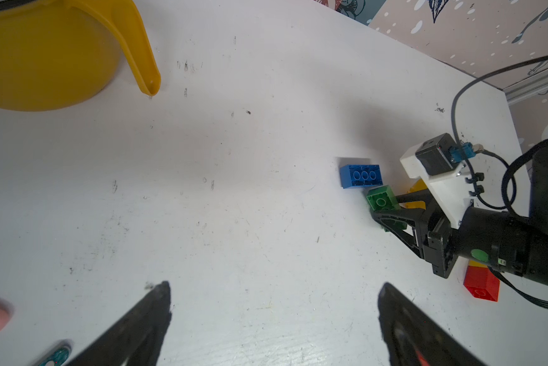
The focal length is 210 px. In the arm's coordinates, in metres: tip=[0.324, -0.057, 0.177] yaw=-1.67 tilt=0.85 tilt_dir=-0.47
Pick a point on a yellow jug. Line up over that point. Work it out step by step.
Yellow jug: pixel (49, 36)
Where the gripper would land: (217, 264)
Gap right in the image: about -0.141 m
Gap up in the image: about 0.149 m
Image right, in the arm's axes = (cos(yaw), sin(yaw)) = (cos(-1.67), sin(-1.67)) = (-0.099, -0.995)
Image up, in the arm's axes = (-sin(yaw), cos(yaw)) = (0.995, -0.099)
Move = gap right * image right + gap up * image up = -0.141 * (-0.099, -0.995) + 0.149 * (0.995, -0.099) = (0.162, 0.126) m
Target = tip + move = (0.324, -0.057) + (0.162, 0.126) = (0.486, 0.069) m
Length of the move = sqrt(0.162^2 + 0.126^2) = 0.205 m
Lined up before the move (within 0.02 m)? 0.205 >= 0.02, so no
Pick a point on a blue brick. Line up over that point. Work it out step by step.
Blue brick: pixel (359, 176)
Where the gripper would land: (217, 264)
Gap right in the image: about 0.197 m
Gap up in the image: about 0.111 m
Image right, in the arm's axes = (cos(yaw), sin(yaw)) = (cos(-1.67), sin(-1.67)) = (-0.099, -0.995)
Image up, in the arm's axes = (-sin(yaw), cos(yaw)) = (0.995, -0.099)
Move = gap right * image right + gap up * image up = 0.197 * (-0.099, -0.995) + 0.111 * (0.995, -0.099) = (0.091, -0.207) m
Target = tip + move = (0.324, -0.057) + (0.091, -0.207) = (0.415, -0.264) m
Length of the move = sqrt(0.091^2 + (-0.207)^2) = 0.226 m
Lined up before the move (within 0.02 m)? 0.226 >= 0.02, so no
